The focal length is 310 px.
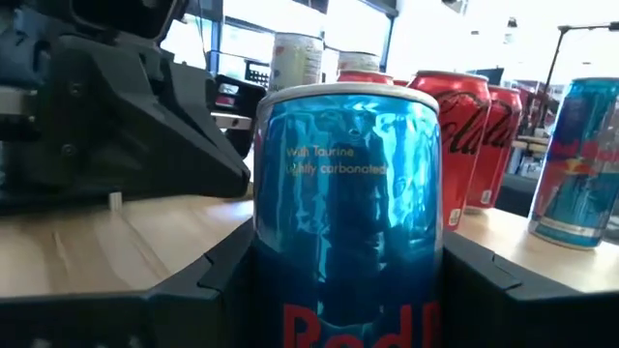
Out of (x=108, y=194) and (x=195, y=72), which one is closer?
(x=195, y=72)

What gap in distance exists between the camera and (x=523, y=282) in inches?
2.43

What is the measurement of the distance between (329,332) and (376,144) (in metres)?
0.040

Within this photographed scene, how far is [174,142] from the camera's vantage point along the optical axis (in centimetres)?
11.1

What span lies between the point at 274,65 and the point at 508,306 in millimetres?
322

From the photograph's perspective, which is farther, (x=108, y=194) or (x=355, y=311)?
(x=108, y=194)

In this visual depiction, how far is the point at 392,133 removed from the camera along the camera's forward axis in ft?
0.221

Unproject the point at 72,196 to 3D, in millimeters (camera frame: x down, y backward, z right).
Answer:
(22, -316, -248)

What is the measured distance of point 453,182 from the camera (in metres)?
0.229

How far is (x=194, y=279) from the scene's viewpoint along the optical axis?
0.201ft

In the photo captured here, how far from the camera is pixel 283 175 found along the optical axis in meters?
0.069

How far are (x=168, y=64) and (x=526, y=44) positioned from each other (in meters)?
4.337

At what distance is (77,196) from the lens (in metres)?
0.318

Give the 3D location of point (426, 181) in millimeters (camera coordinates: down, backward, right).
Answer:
(1, -71, 25)

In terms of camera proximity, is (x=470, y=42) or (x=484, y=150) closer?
(x=484, y=150)

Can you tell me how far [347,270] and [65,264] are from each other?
9.24 inches

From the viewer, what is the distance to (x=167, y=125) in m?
0.110

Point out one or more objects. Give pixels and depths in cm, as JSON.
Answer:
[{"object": "blue can", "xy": [579, 159], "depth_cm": 24.3}]
